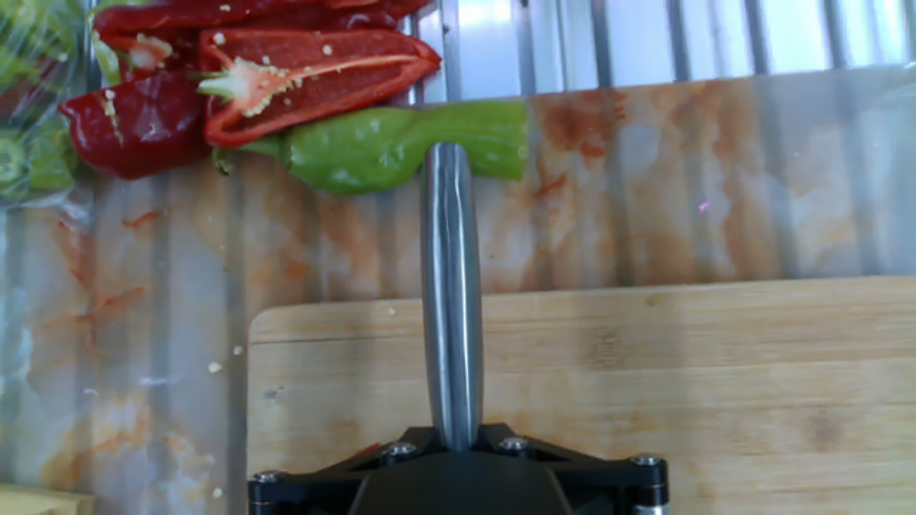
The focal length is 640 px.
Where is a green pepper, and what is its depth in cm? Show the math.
Location: (354, 155)
Endpoints: (383, 107), (391, 187)
Apparent size = √((391 − 383)² + (187 − 107)²) = 80 px
True size ≈ 4.1 cm
Distance from the camera = focal length × true size / apparent size = 640 × 4.1 / 80 = 32.8 cm
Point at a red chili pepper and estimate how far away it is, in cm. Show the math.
Location: (138, 119)
Endpoints: (125, 83), (150, 174)
Apparent size = √((150 − 125)² + (174 − 83)²) = 94 px
True size ≈ 4.5 cm
Distance from the camera = focal length × true size / apparent size = 640 × 4.5 / 94 = 30.6 cm
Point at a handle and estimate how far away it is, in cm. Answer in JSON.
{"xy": [452, 326], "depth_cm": 15.7}
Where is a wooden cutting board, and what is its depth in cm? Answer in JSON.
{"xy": [742, 378], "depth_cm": 30.1}
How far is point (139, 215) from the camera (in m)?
0.350
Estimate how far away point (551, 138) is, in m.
0.341
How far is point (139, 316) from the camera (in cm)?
34.1
